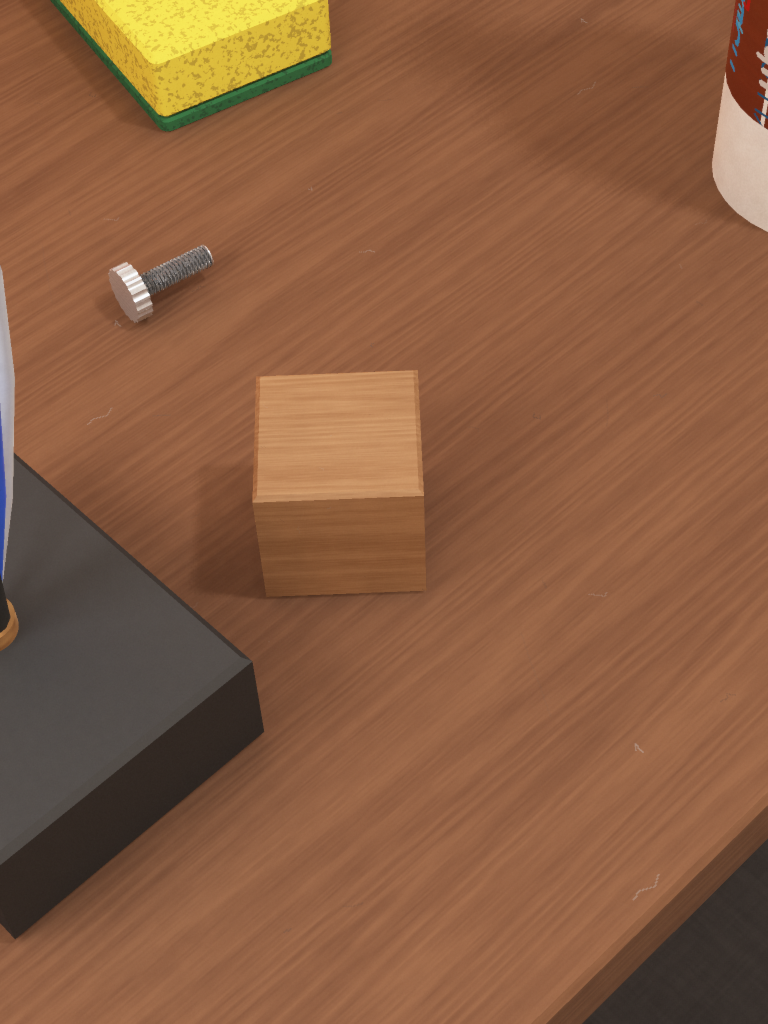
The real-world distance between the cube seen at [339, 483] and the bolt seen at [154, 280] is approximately 13.6 cm.
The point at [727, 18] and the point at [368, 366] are 22.2 cm apart.
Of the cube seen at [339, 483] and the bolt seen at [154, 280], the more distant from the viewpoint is the bolt.
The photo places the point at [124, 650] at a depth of 44.3 cm.
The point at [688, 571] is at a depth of 50.0 cm.
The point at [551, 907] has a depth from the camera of 43.7 cm.
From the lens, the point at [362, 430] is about 47.6 cm away.
